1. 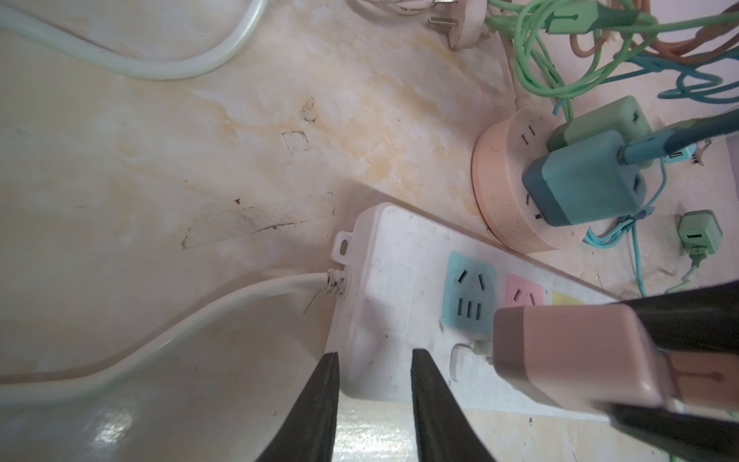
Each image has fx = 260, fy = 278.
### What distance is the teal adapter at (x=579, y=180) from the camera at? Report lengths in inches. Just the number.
5.7

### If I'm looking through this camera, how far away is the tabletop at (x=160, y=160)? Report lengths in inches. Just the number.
4.3

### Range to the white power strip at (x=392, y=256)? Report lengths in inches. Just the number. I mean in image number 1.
4.6

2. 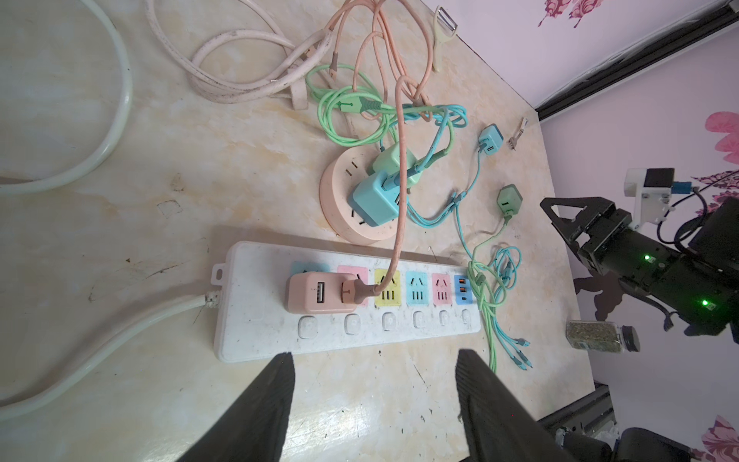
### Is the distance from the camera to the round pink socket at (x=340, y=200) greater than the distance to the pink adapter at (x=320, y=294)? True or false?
true

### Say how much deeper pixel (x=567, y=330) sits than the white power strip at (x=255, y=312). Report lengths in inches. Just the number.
14.7

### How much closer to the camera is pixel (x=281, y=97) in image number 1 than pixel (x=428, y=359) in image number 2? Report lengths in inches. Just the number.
6.9

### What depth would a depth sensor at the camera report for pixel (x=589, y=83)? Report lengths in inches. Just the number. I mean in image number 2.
29.3

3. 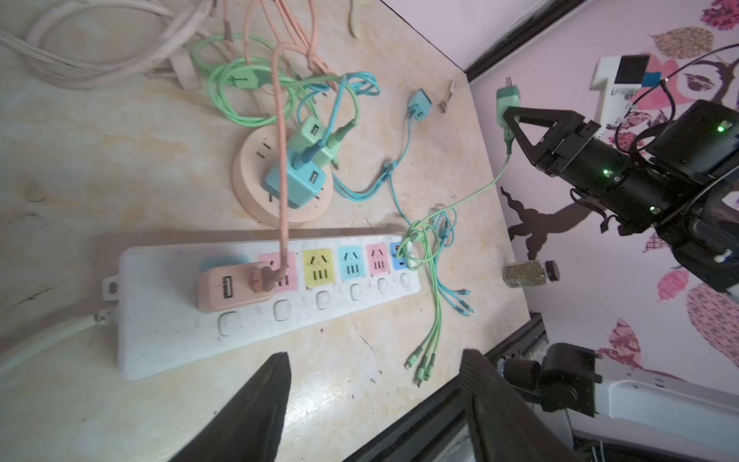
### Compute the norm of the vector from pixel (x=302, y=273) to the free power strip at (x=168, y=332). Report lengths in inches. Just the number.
4.1

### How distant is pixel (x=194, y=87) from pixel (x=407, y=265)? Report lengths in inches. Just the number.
11.7

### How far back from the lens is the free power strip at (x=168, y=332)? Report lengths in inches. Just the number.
6.8

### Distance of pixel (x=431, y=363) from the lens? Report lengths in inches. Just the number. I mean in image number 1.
3.3

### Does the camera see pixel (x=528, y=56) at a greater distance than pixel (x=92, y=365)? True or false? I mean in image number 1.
true

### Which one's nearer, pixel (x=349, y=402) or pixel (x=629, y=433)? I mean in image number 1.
pixel (x=629, y=433)

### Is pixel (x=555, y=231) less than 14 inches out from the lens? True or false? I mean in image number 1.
true

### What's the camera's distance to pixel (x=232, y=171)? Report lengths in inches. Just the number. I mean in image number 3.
9.9

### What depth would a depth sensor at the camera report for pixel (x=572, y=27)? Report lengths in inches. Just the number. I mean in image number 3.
27.1

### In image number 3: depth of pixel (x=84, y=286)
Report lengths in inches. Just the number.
6.8

